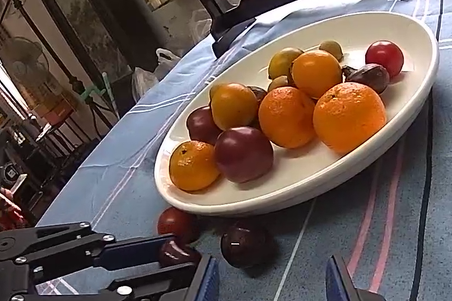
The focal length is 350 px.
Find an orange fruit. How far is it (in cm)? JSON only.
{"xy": [349, 113], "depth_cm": 19.6}
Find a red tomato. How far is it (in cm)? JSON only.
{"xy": [381, 52], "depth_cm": 24.2}
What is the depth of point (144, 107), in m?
0.556
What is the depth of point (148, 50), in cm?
161.3
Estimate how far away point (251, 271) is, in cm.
19.9
